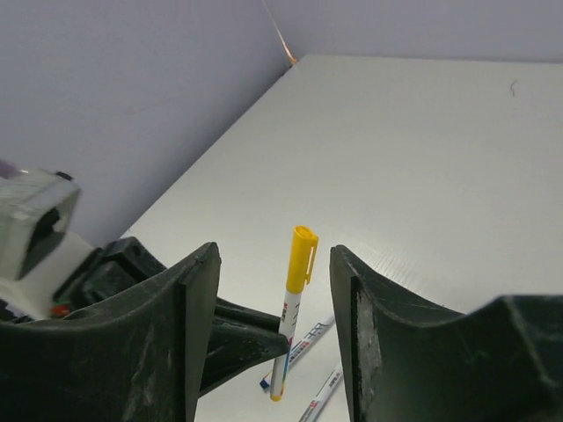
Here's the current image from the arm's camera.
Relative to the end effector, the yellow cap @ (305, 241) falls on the right.
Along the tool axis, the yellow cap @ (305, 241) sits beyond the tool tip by 26 mm.
